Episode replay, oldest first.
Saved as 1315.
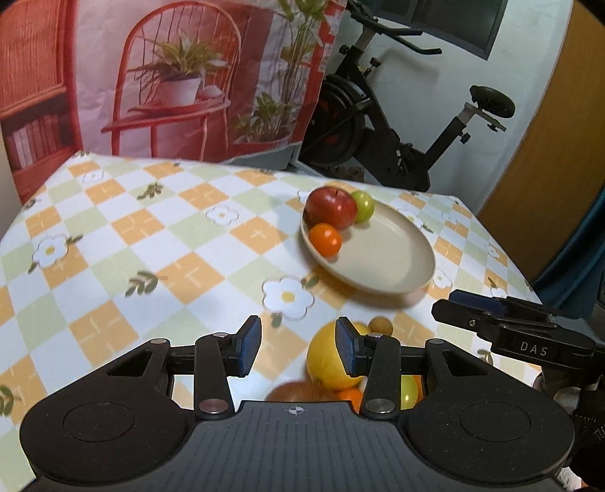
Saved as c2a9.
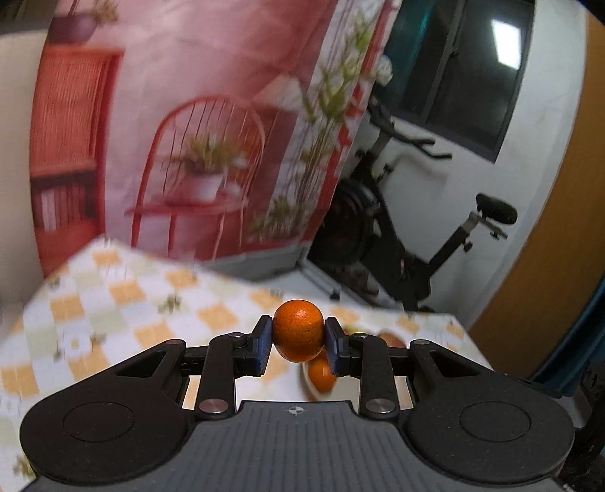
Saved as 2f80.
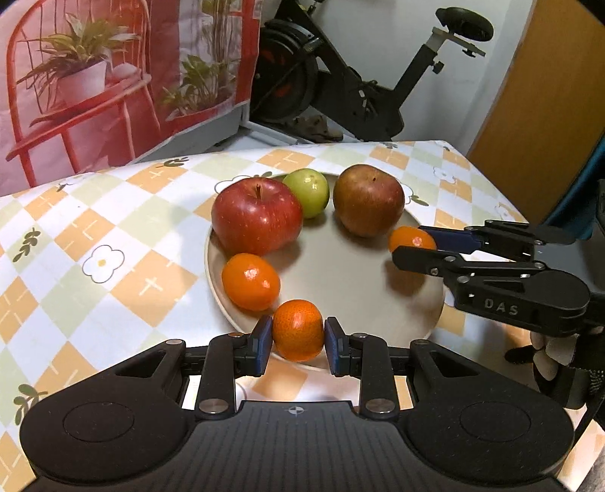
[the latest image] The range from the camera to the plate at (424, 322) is 19 cm.
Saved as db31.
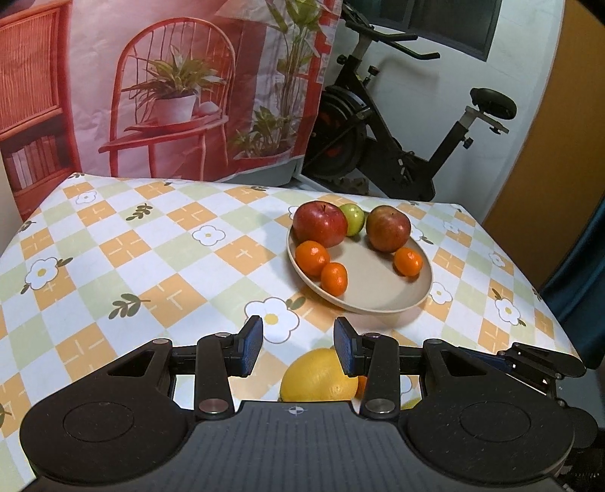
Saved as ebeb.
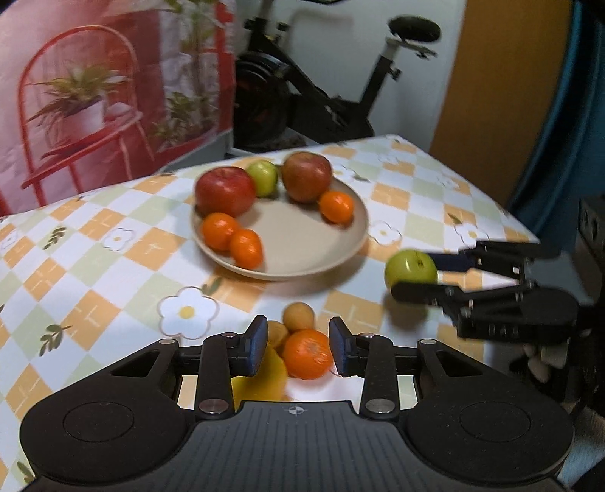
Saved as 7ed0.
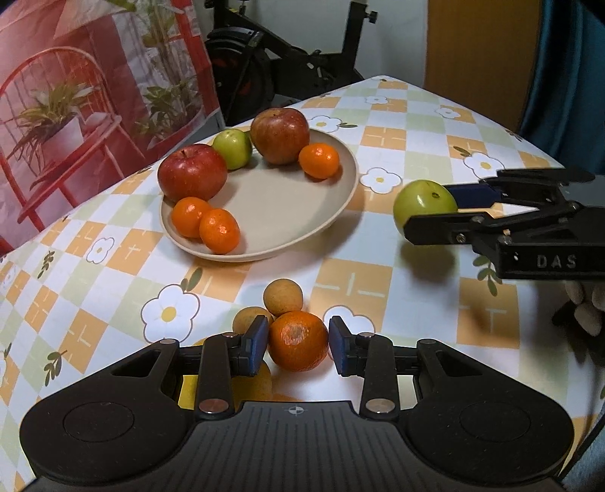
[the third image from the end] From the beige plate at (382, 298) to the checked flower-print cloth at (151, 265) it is 28 cm.
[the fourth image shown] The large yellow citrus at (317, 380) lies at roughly 19 cm from the camera.
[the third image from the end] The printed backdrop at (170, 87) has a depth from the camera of 64 cm.
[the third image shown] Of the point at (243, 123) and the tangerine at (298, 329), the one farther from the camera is the point at (243, 123).
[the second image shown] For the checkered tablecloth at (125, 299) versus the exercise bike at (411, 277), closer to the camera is the checkered tablecloth.
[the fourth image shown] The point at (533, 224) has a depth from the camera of 64 cm.
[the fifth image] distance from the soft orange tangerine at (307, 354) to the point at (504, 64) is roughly 85 cm
